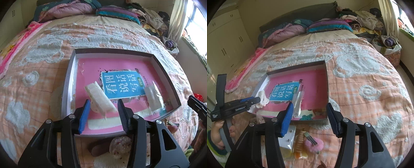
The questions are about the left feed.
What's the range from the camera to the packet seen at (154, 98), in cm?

About 17.2 cm from the camera.

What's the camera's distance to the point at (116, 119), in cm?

Estimated at 15.4 cm.

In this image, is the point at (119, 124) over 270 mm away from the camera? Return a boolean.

false

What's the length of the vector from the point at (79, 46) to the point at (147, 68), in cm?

Close to 27.2 cm.

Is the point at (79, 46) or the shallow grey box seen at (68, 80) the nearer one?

The shallow grey box seen at (68, 80), by the look of it.

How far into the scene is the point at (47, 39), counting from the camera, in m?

Depth: 0.312 m.

